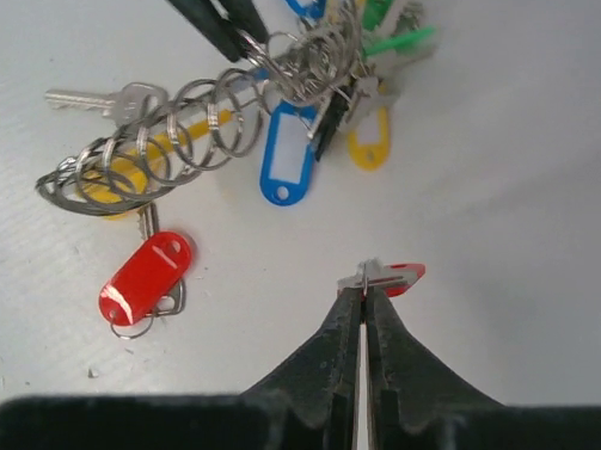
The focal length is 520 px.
1. Gust hitting the red-tagged key at (151, 272) on its outward-facing side: would it move right or left in the photo? Return JSON.
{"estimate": "right"}
2. If a flashlight at the red-tagged key at (151, 272) were aimed straight at the yellow tag at (369, 137), which way across the photo would its beam point, left or right? Return JSON.
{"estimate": "right"}
